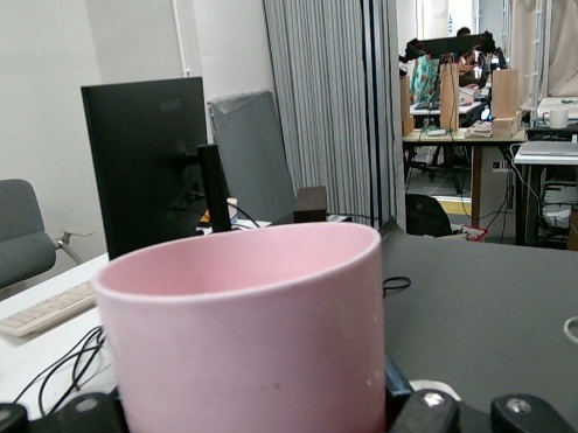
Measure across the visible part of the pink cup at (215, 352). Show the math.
Actual span ≈ 5.9 cm
Opposite edges: (113, 356), (383, 347)
Span in the image = √((383 - 113)² + (356 - 347)²) = 270 px
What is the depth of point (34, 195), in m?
1.988
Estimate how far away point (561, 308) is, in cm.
79.7
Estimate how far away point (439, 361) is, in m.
0.693
